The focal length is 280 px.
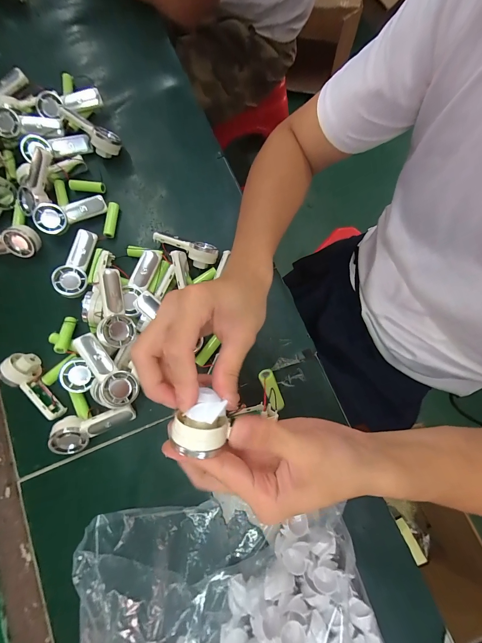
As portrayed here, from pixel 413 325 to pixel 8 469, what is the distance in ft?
1.804

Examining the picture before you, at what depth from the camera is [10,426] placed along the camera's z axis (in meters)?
0.342

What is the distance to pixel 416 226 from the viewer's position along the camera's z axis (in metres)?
0.314

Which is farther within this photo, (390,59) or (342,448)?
(390,59)

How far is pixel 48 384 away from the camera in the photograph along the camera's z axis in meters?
0.342

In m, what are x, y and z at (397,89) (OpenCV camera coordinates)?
(0.135, -0.200, 0.238)

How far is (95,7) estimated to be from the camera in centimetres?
48.9

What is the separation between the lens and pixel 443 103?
220 mm

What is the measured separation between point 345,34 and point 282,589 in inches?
60.26

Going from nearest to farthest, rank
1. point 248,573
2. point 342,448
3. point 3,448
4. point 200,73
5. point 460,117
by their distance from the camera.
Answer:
point 342,448
point 460,117
point 248,573
point 3,448
point 200,73

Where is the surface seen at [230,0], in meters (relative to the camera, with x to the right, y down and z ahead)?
(-0.019, -0.582, 0.501)

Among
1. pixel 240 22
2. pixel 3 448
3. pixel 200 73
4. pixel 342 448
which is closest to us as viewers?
pixel 342 448

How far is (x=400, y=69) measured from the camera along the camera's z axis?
23.1 centimetres

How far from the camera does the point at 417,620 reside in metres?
0.296

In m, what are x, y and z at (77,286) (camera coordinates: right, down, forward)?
(-0.211, -0.046, 0.357)

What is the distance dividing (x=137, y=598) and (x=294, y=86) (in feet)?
4.871

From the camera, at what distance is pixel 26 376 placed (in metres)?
0.328

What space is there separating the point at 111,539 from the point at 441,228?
49.5 centimetres

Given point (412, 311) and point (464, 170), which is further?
point (412, 311)

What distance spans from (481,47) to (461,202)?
0.108 meters

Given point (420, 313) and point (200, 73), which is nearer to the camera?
point (420, 313)

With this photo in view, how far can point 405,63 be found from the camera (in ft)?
0.744

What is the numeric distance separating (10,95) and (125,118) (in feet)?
0.528
